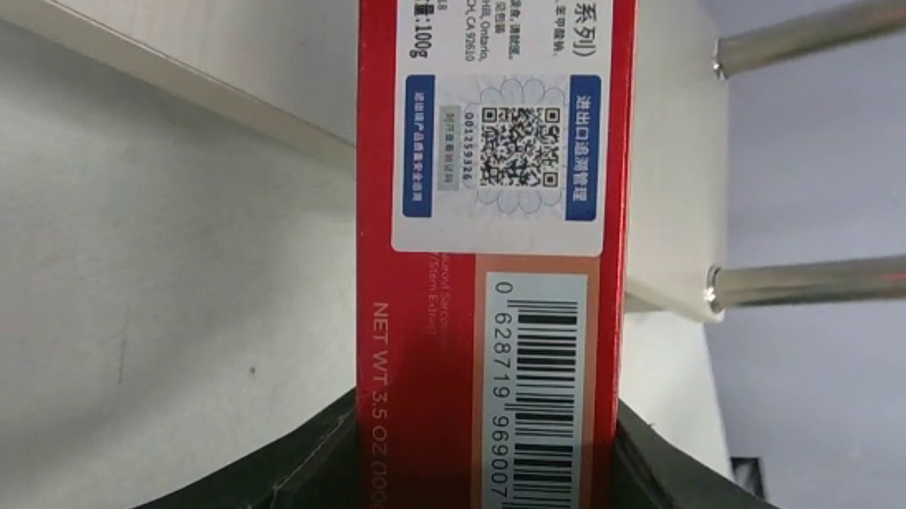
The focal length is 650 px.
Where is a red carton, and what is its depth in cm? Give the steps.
Location: (497, 24)
Edges: (357, 237), (622, 243)
Size in pixels = sqrt((622 - 357)^2 + (243 - 237)^2) = 265 px
Actual size: about 4.4 cm
Distance from the camera = focal length * actual size / size in pixels = 650 * 4.4 / 265 = 10.8 cm
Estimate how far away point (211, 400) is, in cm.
20.4
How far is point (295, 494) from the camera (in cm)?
8.4
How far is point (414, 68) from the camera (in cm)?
10.4
